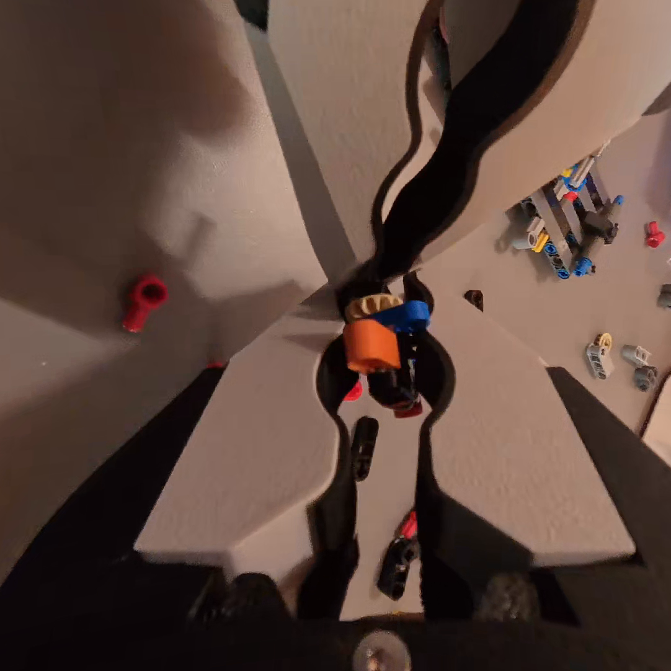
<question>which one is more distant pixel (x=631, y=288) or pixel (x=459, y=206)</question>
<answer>Pixel (x=631, y=288).</answer>
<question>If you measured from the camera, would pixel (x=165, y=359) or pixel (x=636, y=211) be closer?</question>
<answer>Pixel (x=165, y=359).</answer>
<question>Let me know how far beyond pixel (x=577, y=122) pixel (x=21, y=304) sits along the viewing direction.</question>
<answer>2.2 inches.</answer>
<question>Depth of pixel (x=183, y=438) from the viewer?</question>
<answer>3.2 inches.</answer>
